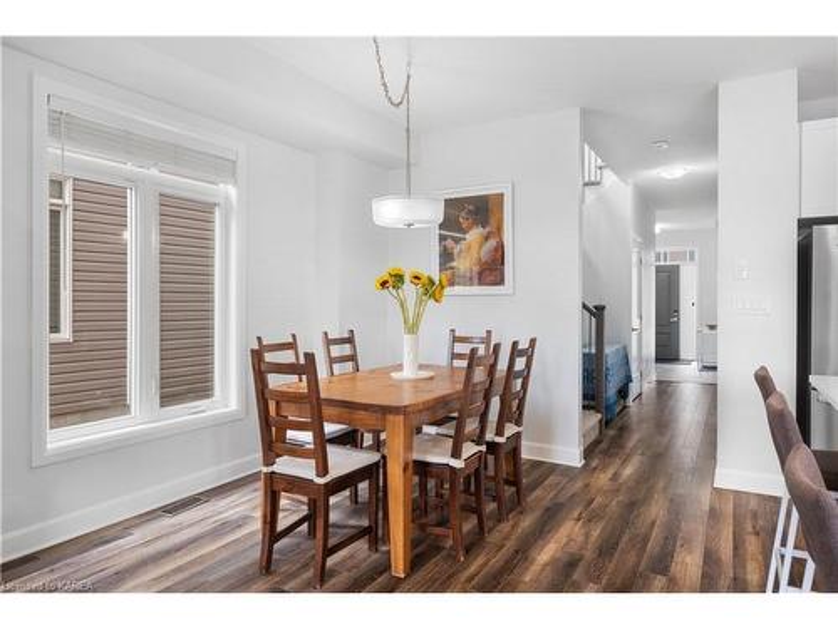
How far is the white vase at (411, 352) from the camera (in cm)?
327.1
